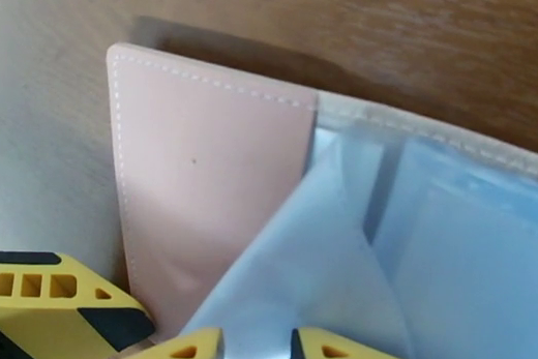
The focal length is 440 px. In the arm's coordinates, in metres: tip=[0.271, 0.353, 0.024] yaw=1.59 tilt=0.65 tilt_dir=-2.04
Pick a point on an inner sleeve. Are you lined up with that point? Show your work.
Inner sleeve: pixel (311, 269)
Spot straight below the gripper: (297, 318)
Offset right in the picture ~ 0.003 m
Offset up in the picture ~ 0.016 m
Picture right, in the arm's axes = (cos(yaw), sin(yaw)) = (cos(1.59), sin(1.59)) = (-0.019, 1.000)
Picture up, in the arm's axes = (-sin(yaw), cos(yaw)) = (-1.000, -0.019)
Move = offset right * picture right + offset up * picture up = 0.003 * (-0.019, 1.000) + 0.016 * (-1.000, -0.019) = (-0.016, 0.003) m
New position = tip + move = (0.271, 0.353) + (-0.016, 0.003) = (0.255, 0.356) m
Length of the move = sqrt((-0.016)**2 + 0.003**2) = 0.016 m
Lined up (within 0.02 m)? 0.016 < 0.02, so yes
